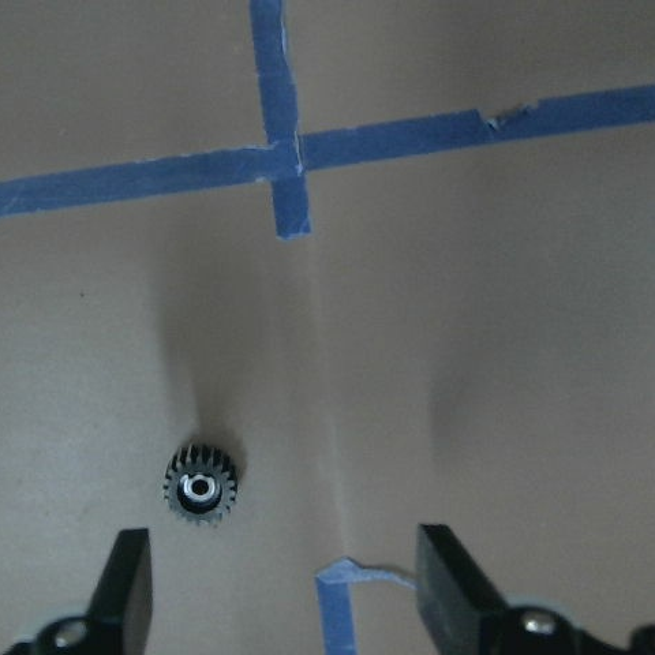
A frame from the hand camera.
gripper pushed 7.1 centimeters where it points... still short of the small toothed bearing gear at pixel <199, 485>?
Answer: no
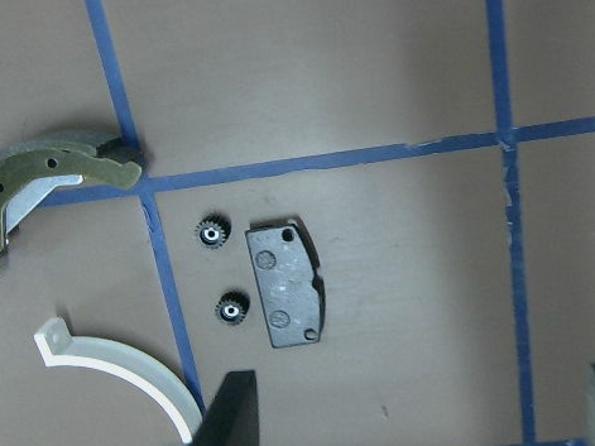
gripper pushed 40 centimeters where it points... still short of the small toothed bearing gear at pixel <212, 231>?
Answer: no
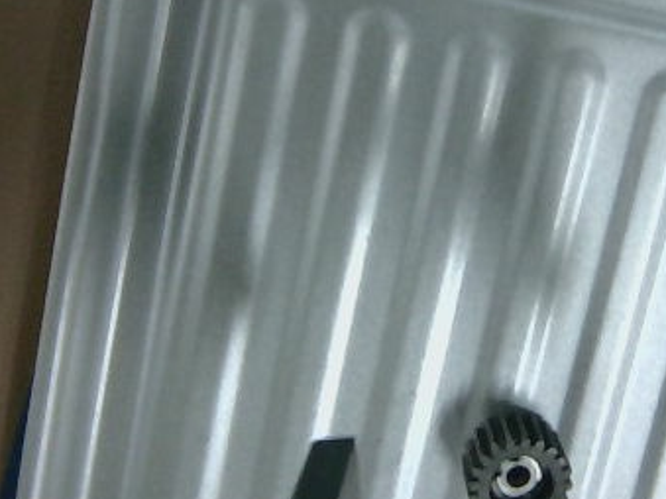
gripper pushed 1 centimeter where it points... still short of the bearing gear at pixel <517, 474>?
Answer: yes
